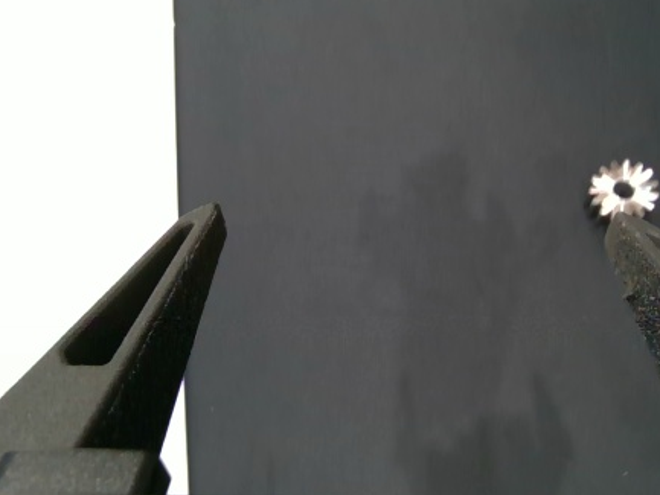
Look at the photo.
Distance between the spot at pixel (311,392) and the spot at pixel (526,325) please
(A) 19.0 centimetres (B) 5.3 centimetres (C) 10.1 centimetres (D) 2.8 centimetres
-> (A) 19.0 centimetres
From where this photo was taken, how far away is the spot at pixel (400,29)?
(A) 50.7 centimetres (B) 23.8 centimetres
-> (A) 50.7 centimetres
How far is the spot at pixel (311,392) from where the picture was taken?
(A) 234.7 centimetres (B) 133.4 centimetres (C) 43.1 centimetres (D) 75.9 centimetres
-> (C) 43.1 centimetres
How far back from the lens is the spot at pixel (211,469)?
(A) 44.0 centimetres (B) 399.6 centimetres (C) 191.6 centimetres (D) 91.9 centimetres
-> (A) 44.0 centimetres
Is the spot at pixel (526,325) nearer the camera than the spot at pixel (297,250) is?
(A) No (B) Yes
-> (B) Yes
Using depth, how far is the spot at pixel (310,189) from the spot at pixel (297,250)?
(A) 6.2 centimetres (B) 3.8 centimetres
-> (A) 6.2 centimetres
